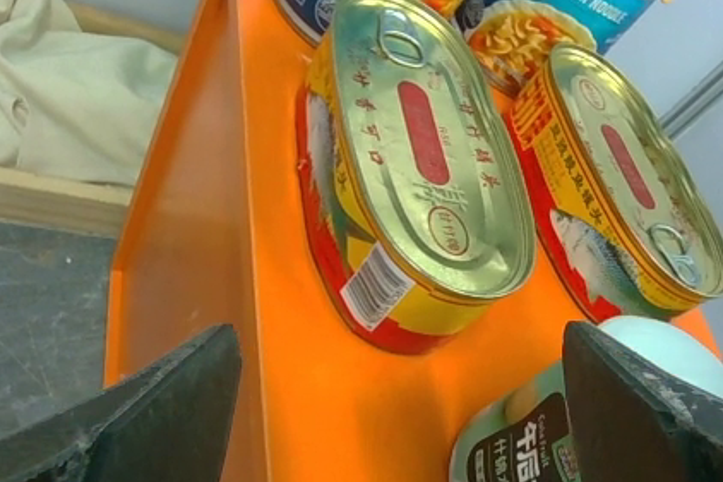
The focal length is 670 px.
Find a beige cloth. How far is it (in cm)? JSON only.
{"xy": [26, 91], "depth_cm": 54.1}
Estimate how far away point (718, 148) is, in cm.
101.1
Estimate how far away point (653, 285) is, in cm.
26.9
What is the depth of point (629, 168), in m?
0.31
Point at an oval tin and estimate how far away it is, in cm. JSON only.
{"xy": [415, 194], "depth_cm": 21.9}
